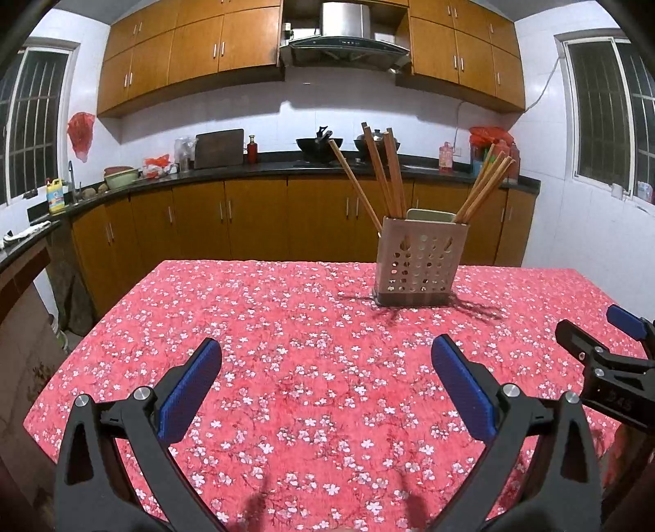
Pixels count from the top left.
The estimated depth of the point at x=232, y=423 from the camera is 198 millimetres.
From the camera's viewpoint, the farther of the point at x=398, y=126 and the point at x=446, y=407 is the point at x=398, y=126.
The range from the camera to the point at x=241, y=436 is 186 millimetres.
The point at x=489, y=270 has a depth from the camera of 516 millimetres.
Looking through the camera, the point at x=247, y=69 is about 1250 millimetres away.
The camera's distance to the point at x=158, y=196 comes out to 1332 millimetres.
